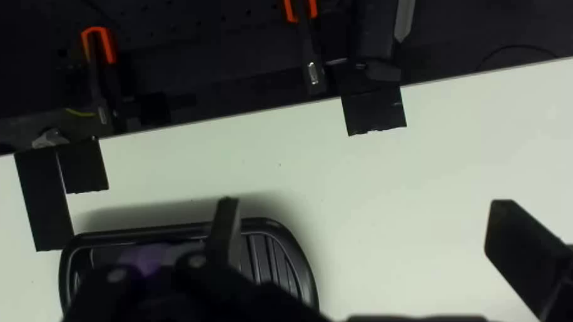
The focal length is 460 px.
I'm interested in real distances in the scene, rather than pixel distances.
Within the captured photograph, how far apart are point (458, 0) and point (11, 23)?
455 mm

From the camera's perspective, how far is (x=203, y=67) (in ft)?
1.512

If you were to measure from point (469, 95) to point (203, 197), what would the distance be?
0.841 feet

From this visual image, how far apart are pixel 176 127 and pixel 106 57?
0.364 ft

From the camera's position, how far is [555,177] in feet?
1.277

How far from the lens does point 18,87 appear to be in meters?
0.501

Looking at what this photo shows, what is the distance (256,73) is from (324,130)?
0.314 feet

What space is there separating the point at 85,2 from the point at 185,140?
18.3 cm

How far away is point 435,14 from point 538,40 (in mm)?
870

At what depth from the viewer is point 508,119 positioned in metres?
0.386

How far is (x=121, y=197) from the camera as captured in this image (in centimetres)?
45.8

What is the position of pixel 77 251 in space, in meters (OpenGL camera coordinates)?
(-0.205, -0.089, -0.446)

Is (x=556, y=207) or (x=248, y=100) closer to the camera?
(x=556, y=207)

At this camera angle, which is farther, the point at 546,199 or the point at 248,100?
the point at 248,100

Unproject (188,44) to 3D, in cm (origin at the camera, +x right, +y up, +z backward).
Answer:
(-9.9, 11.8, -45.8)

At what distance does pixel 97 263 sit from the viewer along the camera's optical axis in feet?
1.544

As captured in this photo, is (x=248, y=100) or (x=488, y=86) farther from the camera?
(x=248, y=100)

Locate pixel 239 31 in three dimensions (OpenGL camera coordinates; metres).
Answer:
(-0.046, 0.126, -0.445)

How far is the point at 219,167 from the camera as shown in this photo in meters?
0.436

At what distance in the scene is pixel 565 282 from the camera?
101 millimetres

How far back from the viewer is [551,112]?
37.9 centimetres
